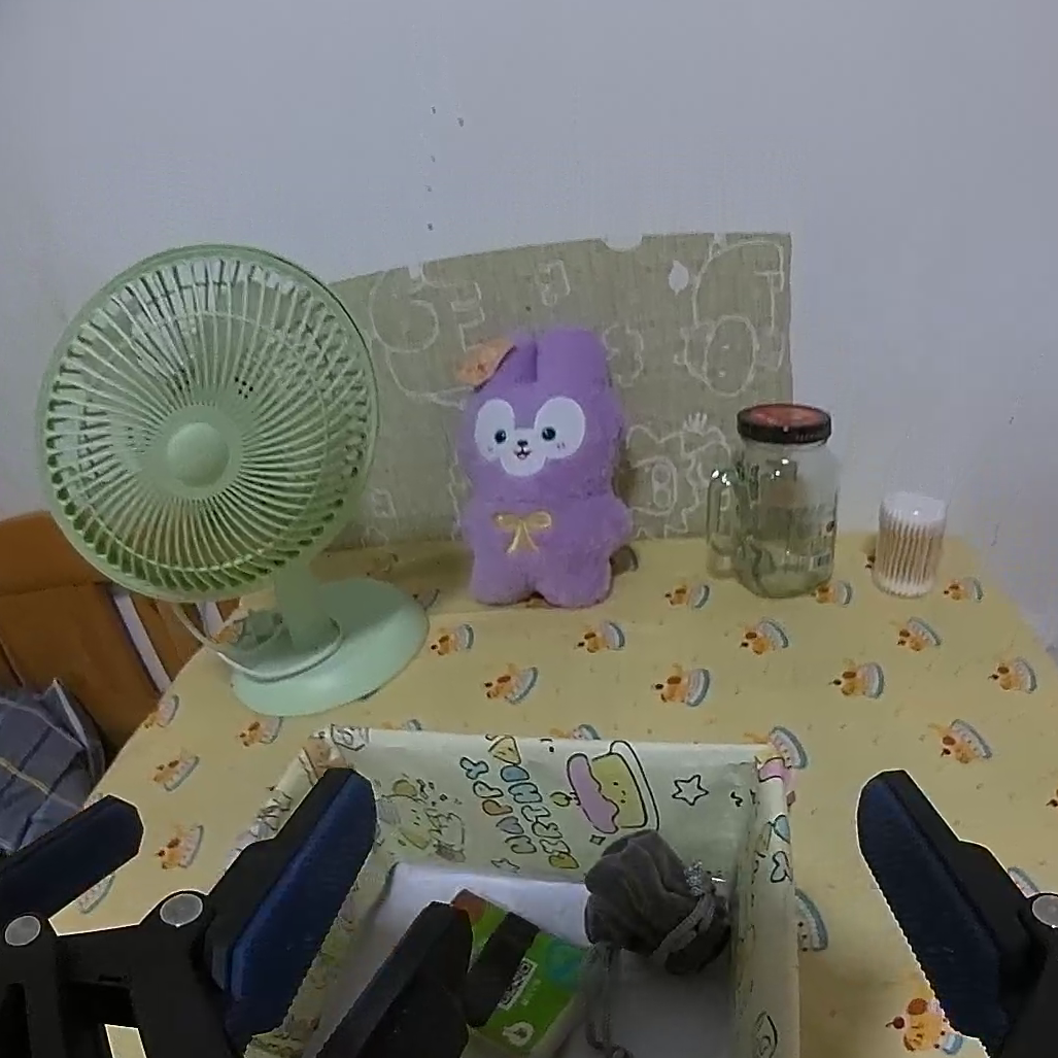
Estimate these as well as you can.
If detections are sorted by top-left-origin y in descending order, which comes first, the grey drawstring pouch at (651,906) or the purple plush?
A. the grey drawstring pouch
B. the purple plush
Answer: A
Applying a synthetic depth-of-field filter focused right near the lens, which would lose less detail, the grey drawstring pouch or the purple plush?
A. the grey drawstring pouch
B. the purple plush
Answer: A
